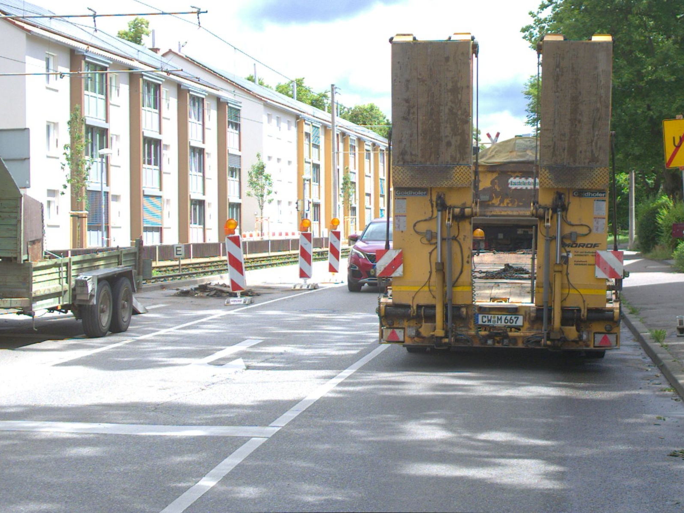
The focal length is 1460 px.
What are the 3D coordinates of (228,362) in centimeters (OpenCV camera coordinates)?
(-126, 117, 1630)

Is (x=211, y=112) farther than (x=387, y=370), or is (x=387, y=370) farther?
(x=211, y=112)

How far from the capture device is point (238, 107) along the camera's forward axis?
79353mm

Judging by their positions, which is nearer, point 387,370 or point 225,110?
point 387,370

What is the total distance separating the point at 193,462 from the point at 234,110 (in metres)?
70.4

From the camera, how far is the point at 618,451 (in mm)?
10069

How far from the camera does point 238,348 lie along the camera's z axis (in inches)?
712

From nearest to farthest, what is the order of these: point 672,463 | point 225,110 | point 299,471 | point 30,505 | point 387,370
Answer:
point 30,505 → point 299,471 → point 672,463 → point 387,370 → point 225,110

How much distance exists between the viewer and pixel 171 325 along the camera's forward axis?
21.6 meters

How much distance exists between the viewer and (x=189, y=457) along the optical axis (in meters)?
9.74

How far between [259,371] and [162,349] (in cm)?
288

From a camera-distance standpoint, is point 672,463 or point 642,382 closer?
point 672,463

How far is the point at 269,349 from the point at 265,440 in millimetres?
7449

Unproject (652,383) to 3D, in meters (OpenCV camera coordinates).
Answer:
(3.08, 1.25, 14.52)

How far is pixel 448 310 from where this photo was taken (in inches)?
583

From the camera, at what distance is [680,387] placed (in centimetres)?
1419

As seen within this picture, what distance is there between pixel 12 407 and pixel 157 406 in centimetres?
120

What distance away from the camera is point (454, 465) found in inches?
374

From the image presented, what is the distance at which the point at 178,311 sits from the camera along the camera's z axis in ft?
80.9

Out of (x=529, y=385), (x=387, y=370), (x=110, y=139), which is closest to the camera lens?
(x=529, y=385)

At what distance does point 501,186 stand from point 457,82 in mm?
11298

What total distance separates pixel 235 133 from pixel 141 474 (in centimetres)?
7087

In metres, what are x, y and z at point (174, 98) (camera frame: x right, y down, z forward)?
(-8.15, -7.64, 71.17)
